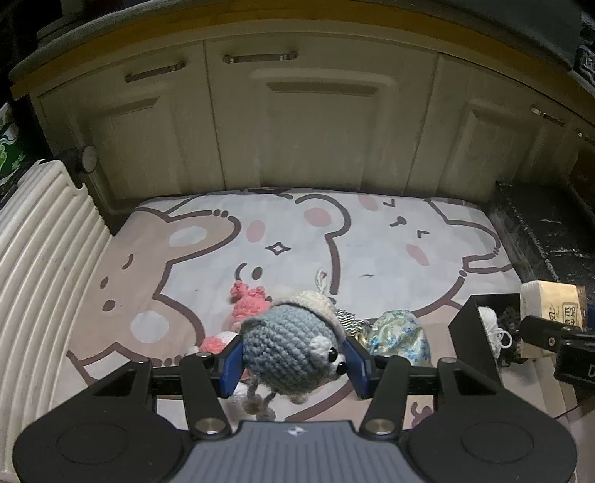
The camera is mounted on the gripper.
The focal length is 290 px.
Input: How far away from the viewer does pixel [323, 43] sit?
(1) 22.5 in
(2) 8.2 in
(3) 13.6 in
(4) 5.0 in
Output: 3
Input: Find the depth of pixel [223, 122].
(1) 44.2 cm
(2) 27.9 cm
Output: 1
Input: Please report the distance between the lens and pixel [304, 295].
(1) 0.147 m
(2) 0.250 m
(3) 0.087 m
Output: 1
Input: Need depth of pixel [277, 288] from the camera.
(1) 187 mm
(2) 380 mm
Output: 2
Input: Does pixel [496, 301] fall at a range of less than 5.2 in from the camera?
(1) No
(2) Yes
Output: 1
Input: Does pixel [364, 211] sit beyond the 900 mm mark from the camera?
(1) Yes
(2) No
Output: 2
